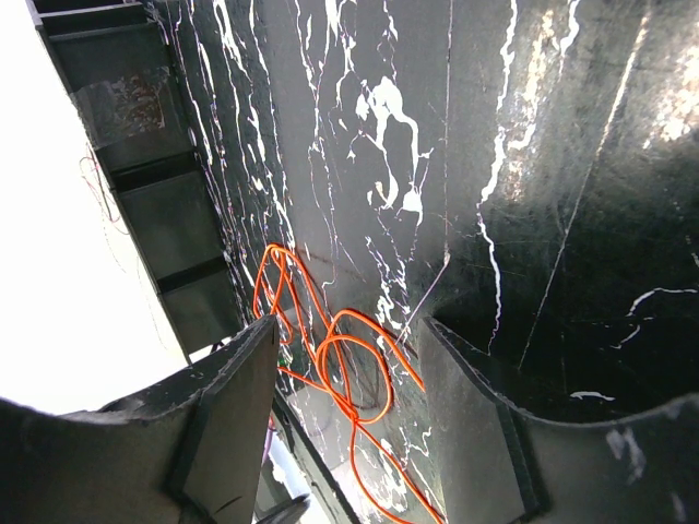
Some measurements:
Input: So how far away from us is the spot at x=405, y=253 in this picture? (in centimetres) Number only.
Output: 14.5
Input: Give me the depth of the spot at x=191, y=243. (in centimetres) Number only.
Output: 42.9
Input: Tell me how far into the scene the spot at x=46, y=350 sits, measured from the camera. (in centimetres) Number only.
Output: 73.9
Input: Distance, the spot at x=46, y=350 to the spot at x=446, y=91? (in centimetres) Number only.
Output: 86.9
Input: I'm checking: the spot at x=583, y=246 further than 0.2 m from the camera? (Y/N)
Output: N
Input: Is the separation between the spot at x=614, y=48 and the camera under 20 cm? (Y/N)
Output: Y
